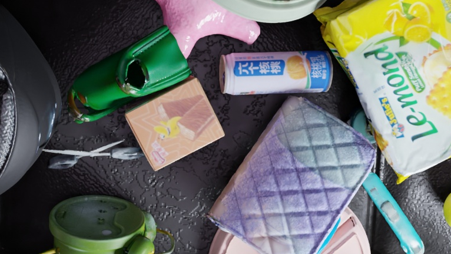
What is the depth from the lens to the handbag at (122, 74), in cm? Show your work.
Opposite edges: (68, 107), (180, 49)
Physical size across the view ≈ 14.7 cm
Apparent size = √((180 - 68)² + (107 - 49)²) = 126 px
Focal length ≈ 540 px
Depth = focal length × physical size / apparent size = 540 × 14.7 / 126 = 63.0 cm
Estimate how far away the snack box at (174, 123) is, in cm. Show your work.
Opposite edges: (137, 143), (211, 105)
Physical size across the view ≈ 10.2 cm
Apparent size = √((211 - 137)² + (143 - 105)²) = 83 px
Depth = focal length × physical size / apparent size = 540 × 10.2 / 83 = 66.4 cm
